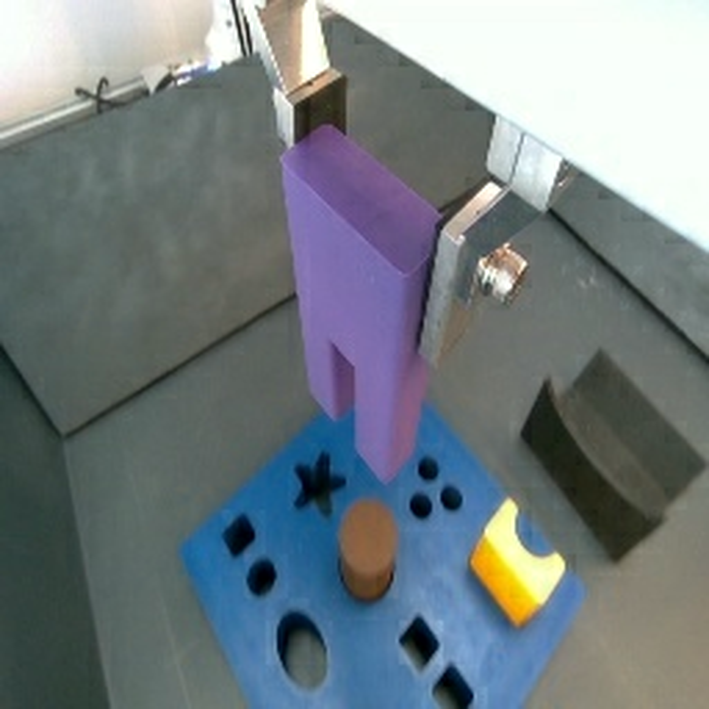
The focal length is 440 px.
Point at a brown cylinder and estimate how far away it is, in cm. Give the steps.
Position in the image: (366, 530)
Edges: (342, 549), (394, 549)
Apparent span = 394 - 342 = 52 px
True span ≈ 3.6 cm
Distance = focal length · true span / apparent span = 440 · 3.6 / 52 = 30.5 cm
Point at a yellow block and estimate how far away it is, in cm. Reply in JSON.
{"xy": [522, 582], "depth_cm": 28.8}
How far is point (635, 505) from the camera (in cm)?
34.4
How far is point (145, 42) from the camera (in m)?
0.819
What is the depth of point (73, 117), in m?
0.777
